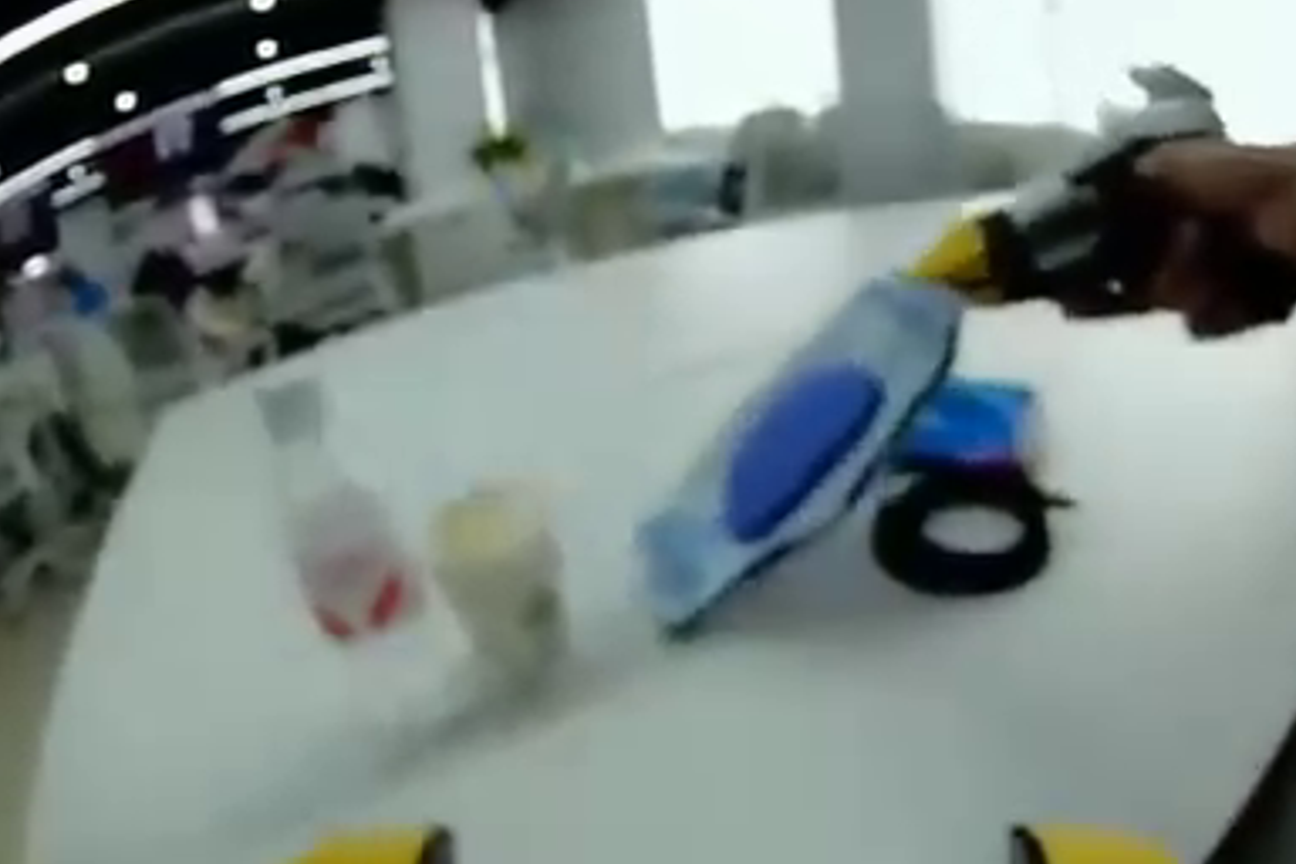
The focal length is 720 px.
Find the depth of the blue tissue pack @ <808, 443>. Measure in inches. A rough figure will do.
14
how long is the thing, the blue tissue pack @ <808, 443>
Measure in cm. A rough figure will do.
22
